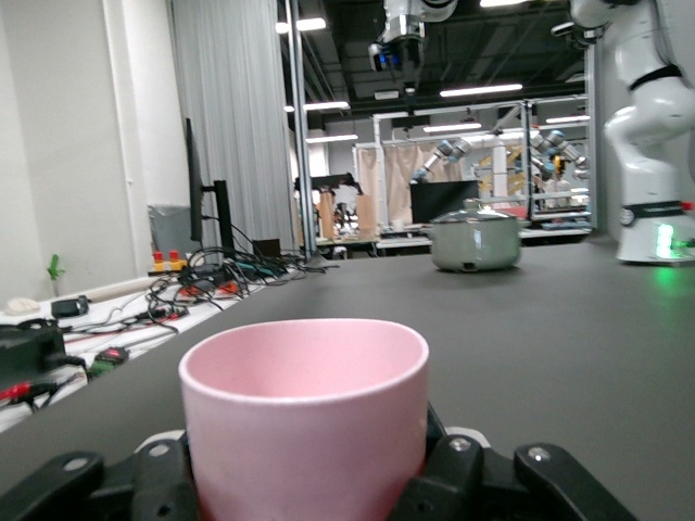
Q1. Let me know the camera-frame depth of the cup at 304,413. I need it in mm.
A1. 90 millimeters from the camera.

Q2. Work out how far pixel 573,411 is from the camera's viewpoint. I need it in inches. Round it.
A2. Looks like 13 inches.

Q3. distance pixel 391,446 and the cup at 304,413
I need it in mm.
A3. Best guess: 24 millimeters.

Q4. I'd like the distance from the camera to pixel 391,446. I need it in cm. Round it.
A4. It's about 10 centimeters away.

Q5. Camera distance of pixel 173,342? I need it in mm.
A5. It's 636 millimeters away.

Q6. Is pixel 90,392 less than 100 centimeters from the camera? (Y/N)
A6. Y.

